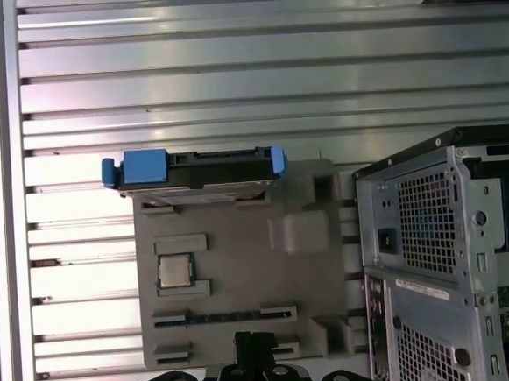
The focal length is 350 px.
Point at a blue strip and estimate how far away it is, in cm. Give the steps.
Location: (145, 166)
Edge pixels: (123, 167), (166, 165)
Span in pixels = sqrt((166 - 123)^2 + (167 - 165)^2) = 43 px
Real span ≈ 2.7 cm
Distance = focal length * real span / span in pixels = 350 * 2.7 / 43 = 22.0 cm
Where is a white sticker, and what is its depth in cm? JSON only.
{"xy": [434, 292], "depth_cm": 24.4}
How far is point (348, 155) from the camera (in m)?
0.38
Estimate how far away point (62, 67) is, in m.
0.38
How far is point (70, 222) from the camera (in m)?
0.37
